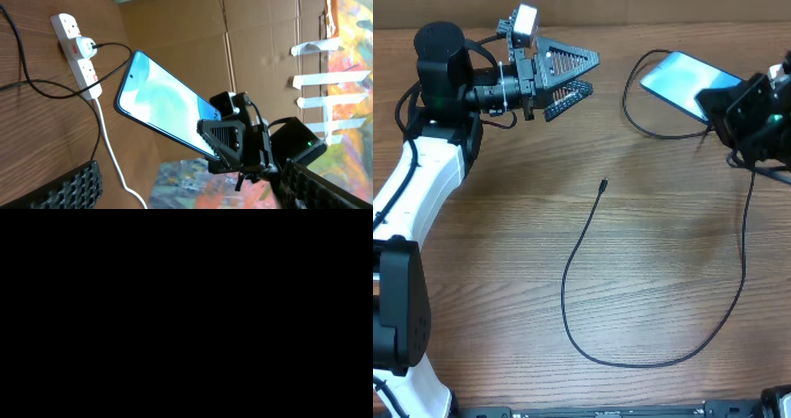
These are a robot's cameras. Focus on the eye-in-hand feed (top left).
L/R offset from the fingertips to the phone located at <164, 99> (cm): 2.4 to the left
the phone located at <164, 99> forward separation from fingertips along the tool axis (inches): 4.5
